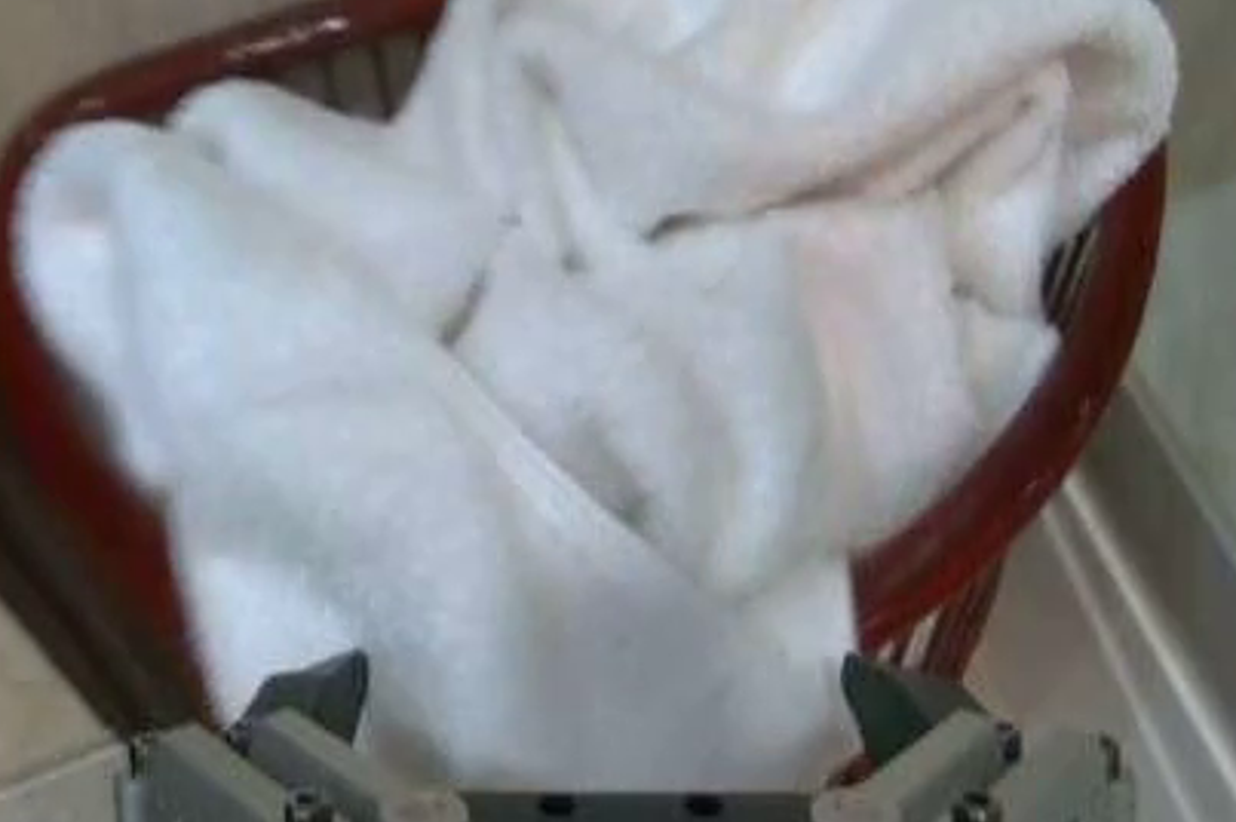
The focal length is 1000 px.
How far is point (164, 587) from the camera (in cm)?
27.4
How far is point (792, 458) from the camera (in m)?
0.27
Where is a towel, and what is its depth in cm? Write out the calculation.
Pixel: (529, 391)
Edge pixels: (178, 575), (1164, 127)
Apparent span = sqrt((1164 - 178)**2 + (575 - 127)**2) = 1083 px
Physical span ~ 30.1 cm
Depth = focal length * physical span / apparent span = 1000 * 30.1 / 1083 = 27.8 cm
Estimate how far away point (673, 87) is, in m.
0.30
